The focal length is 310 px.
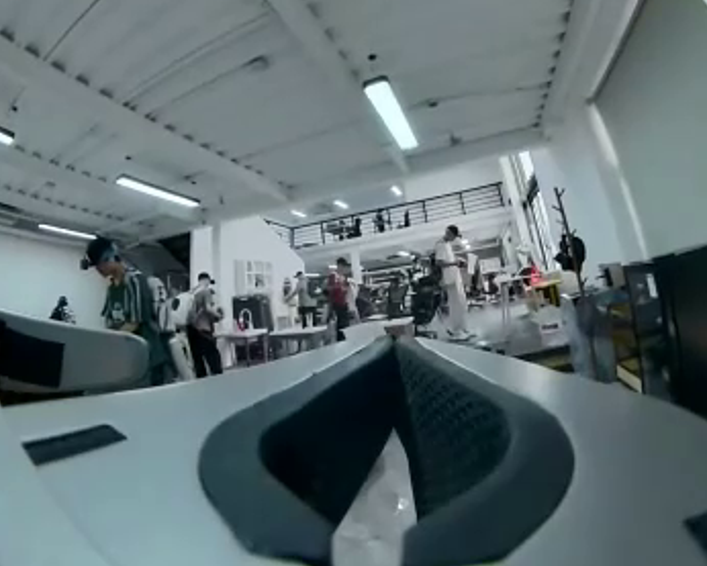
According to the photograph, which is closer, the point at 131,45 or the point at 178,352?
the point at 131,45

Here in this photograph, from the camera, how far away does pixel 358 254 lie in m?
5.48

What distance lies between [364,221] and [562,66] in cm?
401.6

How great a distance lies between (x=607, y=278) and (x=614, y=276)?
7.5 centimetres

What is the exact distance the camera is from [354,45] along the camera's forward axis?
1.74 m

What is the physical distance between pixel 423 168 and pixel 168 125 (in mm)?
2928

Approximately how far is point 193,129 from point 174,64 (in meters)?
0.93

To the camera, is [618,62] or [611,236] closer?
[618,62]

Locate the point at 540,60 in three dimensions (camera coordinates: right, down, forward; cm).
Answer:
(161.1, -185.6, 187.5)

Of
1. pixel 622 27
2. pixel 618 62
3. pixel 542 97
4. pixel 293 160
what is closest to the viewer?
pixel 622 27

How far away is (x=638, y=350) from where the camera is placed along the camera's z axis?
1188 millimetres

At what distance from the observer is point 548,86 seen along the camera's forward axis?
2267 millimetres

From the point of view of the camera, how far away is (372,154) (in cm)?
356.9

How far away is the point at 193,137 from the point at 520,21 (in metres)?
3.17

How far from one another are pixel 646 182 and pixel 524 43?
1.51 metres

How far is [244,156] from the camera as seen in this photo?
130.13 inches

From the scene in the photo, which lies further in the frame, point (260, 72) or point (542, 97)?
point (542, 97)

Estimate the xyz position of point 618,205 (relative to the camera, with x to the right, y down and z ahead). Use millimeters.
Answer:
(2279, -535, 2036)

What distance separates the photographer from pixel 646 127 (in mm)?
1391

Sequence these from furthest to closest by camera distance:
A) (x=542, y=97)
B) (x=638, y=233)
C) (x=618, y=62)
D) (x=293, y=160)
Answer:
(x=293, y=160), (x=542, y=97), (x=638, y=233), (x=618, y=62)

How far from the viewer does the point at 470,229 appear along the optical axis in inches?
195.08

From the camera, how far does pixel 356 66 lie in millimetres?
1959

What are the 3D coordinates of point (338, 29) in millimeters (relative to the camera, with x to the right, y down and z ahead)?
(-160, -1626, 1582)
